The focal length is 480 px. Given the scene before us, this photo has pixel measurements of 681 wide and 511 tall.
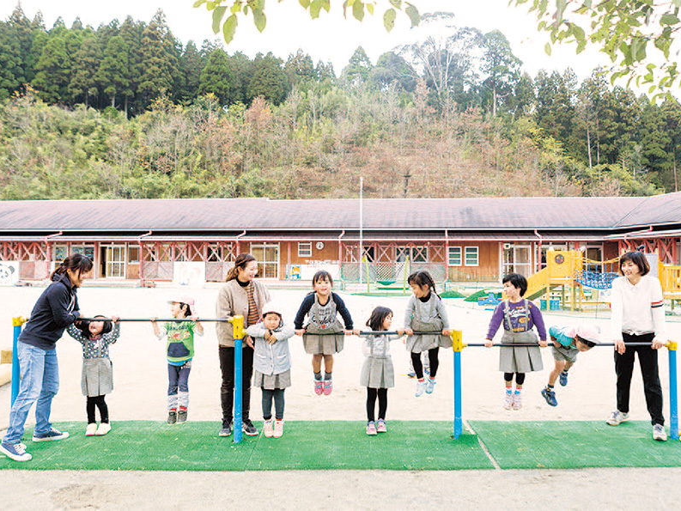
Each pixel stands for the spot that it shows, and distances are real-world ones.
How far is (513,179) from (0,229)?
46.3m

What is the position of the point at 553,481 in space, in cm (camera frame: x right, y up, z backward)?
(148, -156, -332)

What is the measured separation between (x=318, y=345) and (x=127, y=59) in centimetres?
7223

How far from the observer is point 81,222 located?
92.7 ft

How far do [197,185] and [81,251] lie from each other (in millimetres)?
21165

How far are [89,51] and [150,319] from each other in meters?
74.4

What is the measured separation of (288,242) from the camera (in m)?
27.7

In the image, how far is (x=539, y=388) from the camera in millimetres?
5791

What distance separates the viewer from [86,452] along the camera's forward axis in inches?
149

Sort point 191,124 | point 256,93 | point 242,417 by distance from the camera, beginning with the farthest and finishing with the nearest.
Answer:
point 256,93
point 191,124
point 242,417

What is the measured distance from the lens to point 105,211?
98.9 ft

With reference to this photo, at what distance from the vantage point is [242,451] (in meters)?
3.81

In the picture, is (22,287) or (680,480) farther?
(22,287)

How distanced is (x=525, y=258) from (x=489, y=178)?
28.2 metres

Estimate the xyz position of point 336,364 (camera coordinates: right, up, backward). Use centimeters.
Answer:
(-6, -164, -723)

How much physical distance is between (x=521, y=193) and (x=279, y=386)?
50422mm

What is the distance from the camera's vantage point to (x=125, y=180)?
4743 centimetres

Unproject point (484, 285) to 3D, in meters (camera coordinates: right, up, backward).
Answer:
(7.44, -1.55, -24.71)

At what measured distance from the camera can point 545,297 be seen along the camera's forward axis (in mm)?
15623

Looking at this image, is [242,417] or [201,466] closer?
[201,466]

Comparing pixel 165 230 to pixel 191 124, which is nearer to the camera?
pixel 165 230

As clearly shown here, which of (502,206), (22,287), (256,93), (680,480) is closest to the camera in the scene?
(680,480)

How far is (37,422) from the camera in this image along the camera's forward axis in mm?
4038
